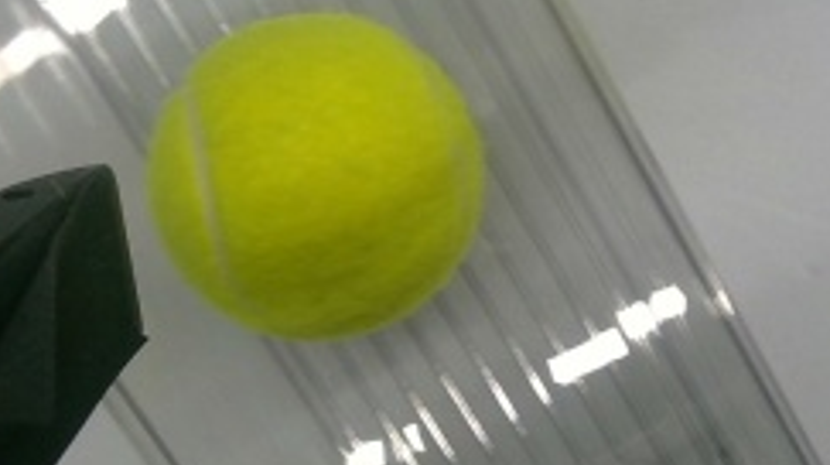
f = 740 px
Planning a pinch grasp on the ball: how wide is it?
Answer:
The width across the ball works out to 6.0cm.
